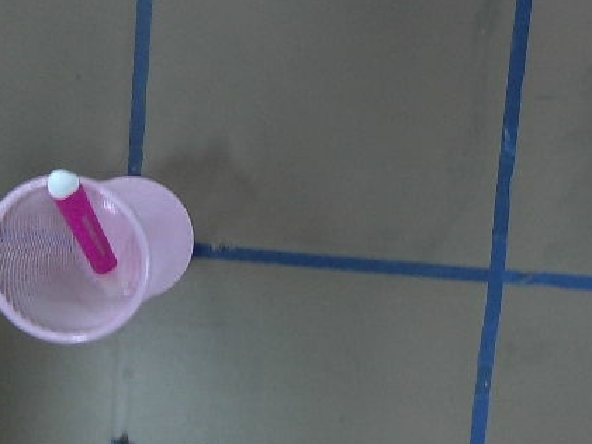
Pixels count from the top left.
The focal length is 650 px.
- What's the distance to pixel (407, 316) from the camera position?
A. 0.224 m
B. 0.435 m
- B. 0.435 m
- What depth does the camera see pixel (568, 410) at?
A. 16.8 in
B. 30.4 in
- A. 16.8 in
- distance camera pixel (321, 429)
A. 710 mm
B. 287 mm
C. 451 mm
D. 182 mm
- C. 451 mm
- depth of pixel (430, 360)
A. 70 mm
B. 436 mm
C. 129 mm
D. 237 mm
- B. 436 mm
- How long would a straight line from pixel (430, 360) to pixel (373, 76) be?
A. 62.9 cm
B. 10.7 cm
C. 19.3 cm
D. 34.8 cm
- C. 19.3 cm
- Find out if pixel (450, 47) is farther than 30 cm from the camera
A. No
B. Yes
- B. Yes
